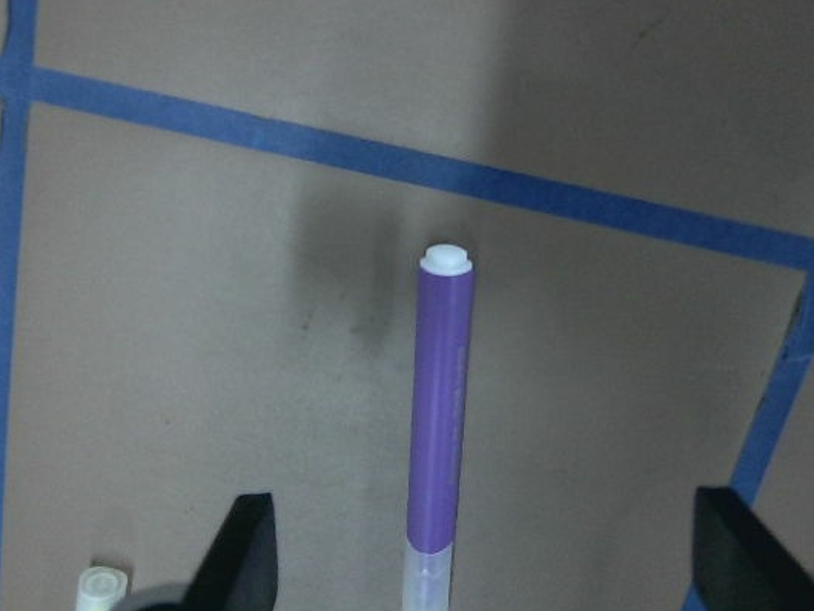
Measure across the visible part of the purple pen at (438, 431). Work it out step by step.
Actual size ≈ 1.5 cm
Edges: (412, 430), (461, 433)
Size in the image = sqrt((461 - 412)^2 + (433 - 430)^2) = 49 px
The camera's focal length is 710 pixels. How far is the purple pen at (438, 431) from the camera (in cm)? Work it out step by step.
Depth = focal length * actual size / size in the image = 710 * 1.5 / 49 = 21.7 cm
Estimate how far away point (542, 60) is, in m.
0.195
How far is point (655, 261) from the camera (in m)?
0.208
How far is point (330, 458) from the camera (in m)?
0.230
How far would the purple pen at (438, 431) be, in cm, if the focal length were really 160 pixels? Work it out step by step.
Depth = focal length * actual size / size in the image = 160 * 1.5 / 49 = 4.9 cm
